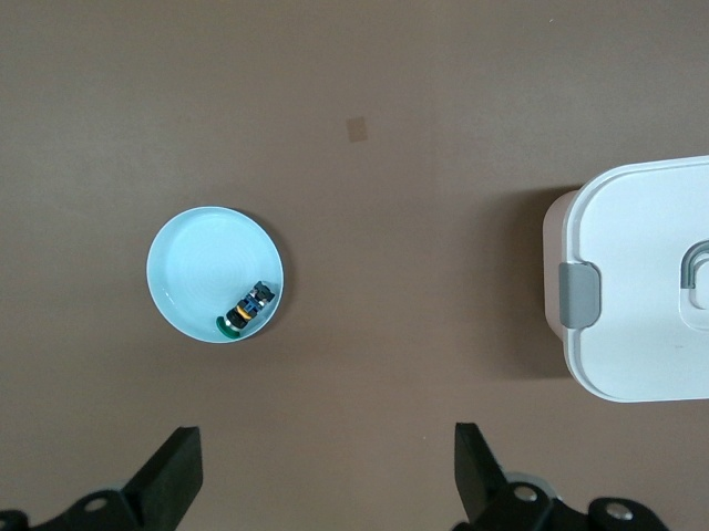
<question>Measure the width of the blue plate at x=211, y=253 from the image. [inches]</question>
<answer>7.3 in</answer>
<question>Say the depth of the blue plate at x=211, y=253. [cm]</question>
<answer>57.9 cm</answer>
